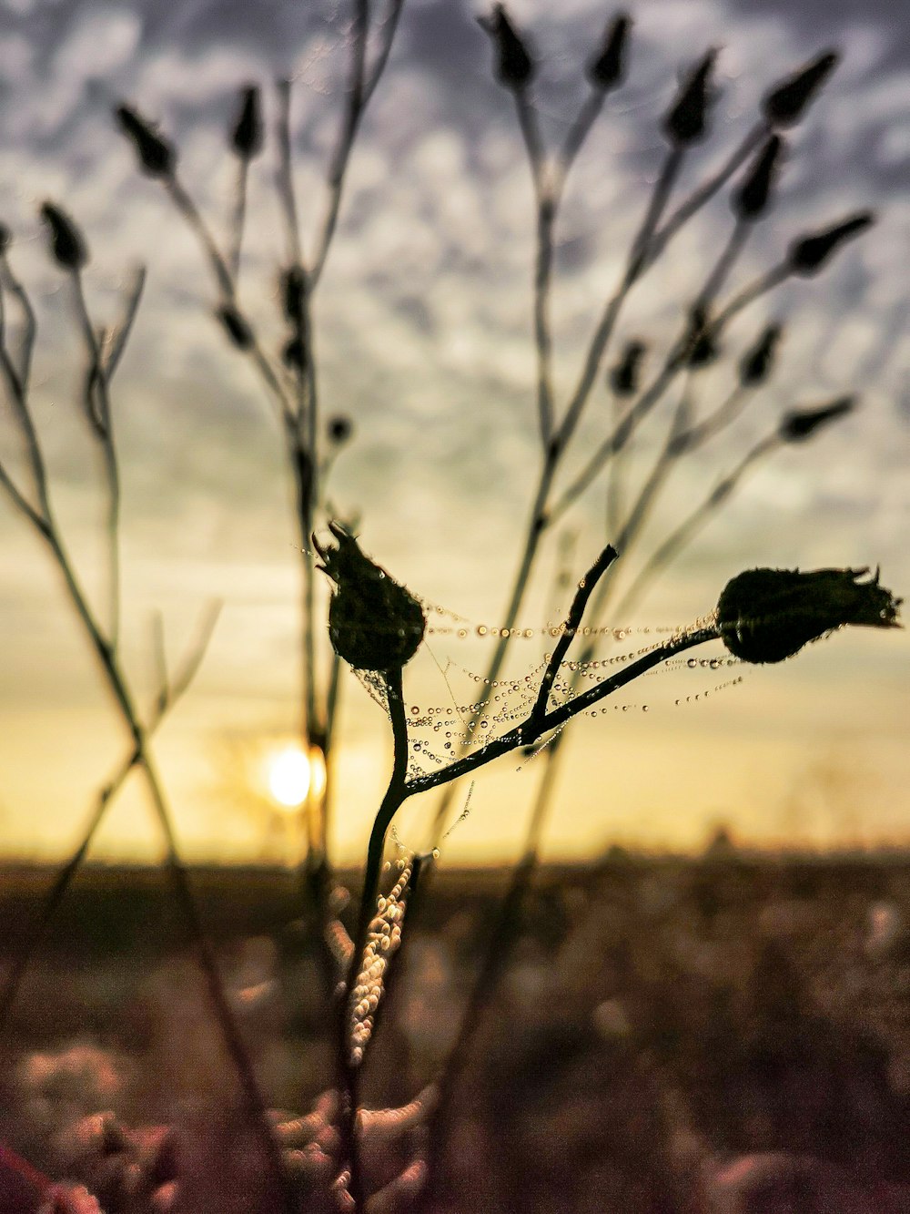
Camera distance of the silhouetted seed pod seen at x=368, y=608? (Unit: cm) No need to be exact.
11
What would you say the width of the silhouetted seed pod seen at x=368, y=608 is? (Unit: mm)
8
